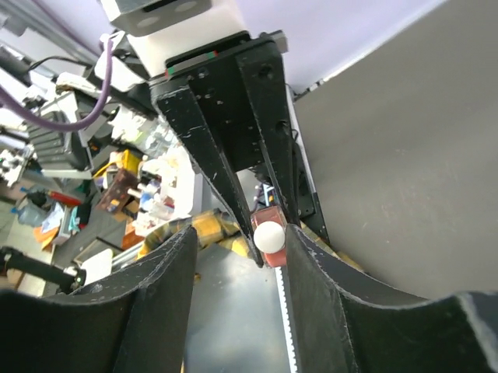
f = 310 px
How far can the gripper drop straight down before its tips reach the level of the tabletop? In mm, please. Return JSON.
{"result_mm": 432}
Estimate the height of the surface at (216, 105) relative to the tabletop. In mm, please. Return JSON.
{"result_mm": 446}
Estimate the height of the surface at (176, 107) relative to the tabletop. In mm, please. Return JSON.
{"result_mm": 470}
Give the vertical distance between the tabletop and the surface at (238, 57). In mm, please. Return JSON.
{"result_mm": 461}
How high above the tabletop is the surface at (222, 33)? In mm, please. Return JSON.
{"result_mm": 468}
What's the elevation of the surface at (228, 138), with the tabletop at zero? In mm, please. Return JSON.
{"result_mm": 420}
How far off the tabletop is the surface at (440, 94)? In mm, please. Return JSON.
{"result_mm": 0}
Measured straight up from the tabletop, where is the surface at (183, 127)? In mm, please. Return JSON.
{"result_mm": 460}
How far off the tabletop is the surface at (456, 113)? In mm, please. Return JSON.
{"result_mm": 0}
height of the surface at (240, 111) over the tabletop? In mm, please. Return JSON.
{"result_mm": 431}
